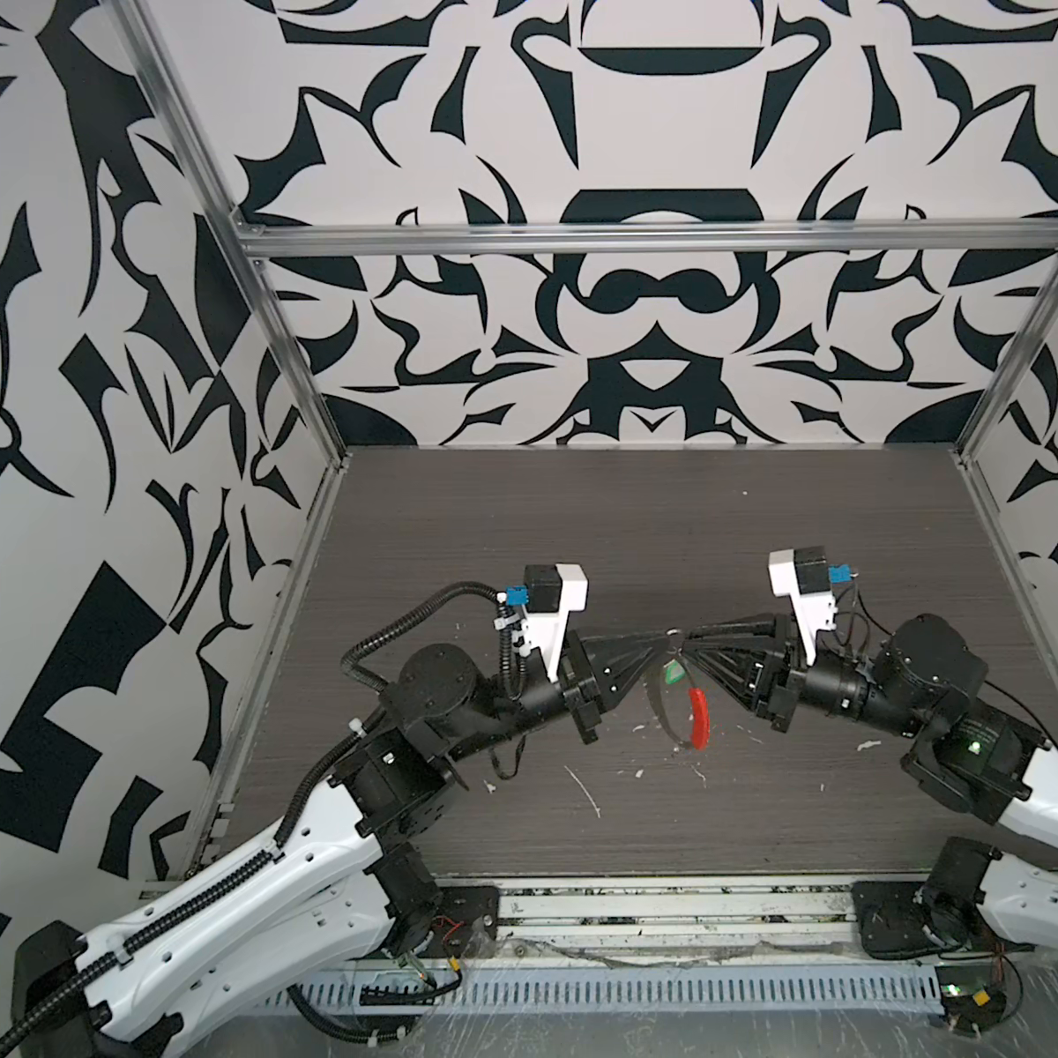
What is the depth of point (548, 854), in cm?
80.0
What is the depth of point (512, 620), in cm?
52.8
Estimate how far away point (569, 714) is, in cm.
53.5
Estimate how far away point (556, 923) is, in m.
0.762
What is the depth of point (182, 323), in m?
0.867
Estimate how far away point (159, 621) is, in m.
0.825
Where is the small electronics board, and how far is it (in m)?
(958, 999), 0.720 m
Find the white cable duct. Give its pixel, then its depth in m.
(864, 986), 0.714 m
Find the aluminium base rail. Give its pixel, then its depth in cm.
(532, 923), 76.1 cm
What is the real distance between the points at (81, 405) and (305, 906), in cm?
55.4
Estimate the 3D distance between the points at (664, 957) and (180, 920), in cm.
49.7
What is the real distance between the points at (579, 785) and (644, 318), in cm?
69.7
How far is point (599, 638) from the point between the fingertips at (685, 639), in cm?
8.0
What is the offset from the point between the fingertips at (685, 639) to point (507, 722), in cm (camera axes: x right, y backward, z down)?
-15.0, 5.2, 5.8
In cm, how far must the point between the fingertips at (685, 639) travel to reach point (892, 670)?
17.5
